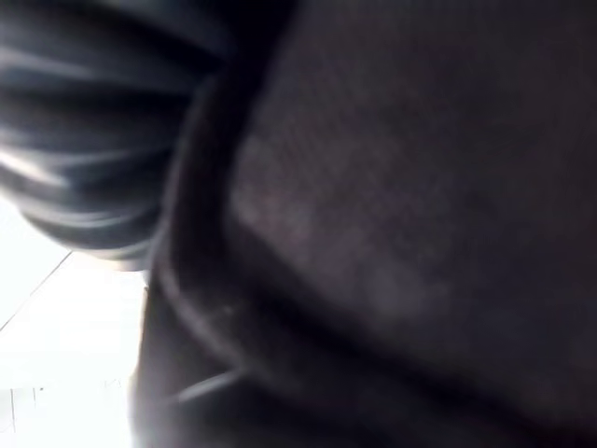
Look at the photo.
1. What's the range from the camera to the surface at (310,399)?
Approximately 0.075 meters
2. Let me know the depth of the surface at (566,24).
Approximately 0.081 meters
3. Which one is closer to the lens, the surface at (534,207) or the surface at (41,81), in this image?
The surface at (41,81)
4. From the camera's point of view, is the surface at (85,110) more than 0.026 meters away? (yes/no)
Yes
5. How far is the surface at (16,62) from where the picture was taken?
Approximately 0.072 meters
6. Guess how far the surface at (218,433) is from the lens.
Approximately 0.089 meters
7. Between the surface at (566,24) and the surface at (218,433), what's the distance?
Approximately 0.164 meters
